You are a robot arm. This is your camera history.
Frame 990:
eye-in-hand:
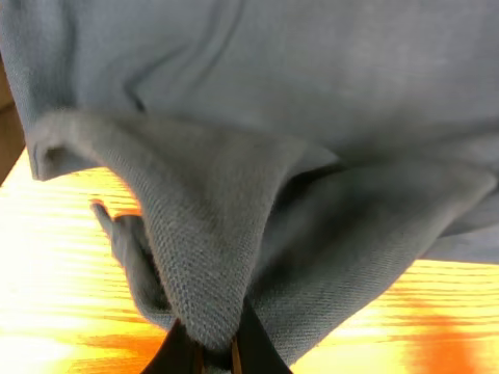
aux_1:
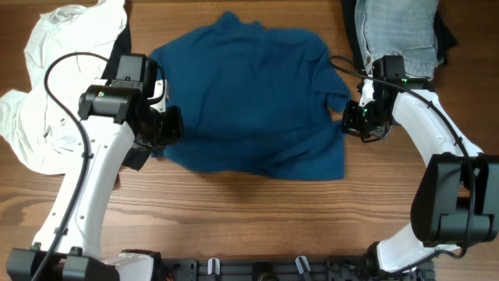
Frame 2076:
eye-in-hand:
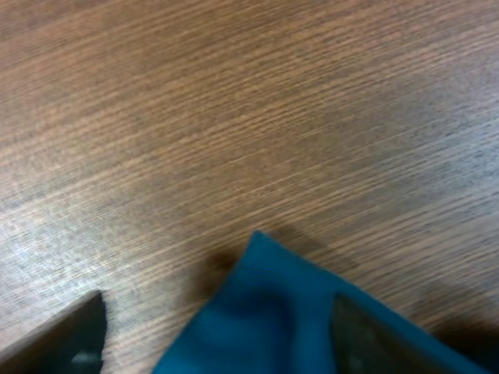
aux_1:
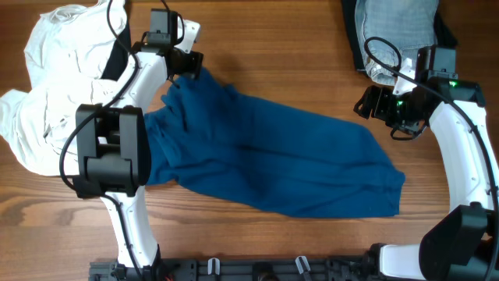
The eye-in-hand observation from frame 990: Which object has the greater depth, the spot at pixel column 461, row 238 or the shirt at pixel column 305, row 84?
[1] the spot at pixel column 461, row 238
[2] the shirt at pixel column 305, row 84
1
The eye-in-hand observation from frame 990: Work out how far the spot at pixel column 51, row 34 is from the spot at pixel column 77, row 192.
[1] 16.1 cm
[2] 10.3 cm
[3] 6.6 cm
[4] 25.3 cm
2
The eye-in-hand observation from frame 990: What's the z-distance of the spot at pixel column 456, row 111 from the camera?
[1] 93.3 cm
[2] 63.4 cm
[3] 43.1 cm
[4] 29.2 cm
4
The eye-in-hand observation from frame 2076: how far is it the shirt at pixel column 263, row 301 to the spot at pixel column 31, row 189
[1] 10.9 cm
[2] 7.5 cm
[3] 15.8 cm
1
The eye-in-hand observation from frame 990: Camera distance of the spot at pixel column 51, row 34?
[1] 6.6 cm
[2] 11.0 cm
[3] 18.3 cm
3
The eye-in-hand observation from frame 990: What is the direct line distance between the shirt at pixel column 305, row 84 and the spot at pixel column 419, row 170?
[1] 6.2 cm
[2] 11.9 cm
2
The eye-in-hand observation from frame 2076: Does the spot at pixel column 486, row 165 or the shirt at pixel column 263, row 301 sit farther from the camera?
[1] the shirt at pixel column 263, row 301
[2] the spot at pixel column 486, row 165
2
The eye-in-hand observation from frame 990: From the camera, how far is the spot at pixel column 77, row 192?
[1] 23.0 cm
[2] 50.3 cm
1
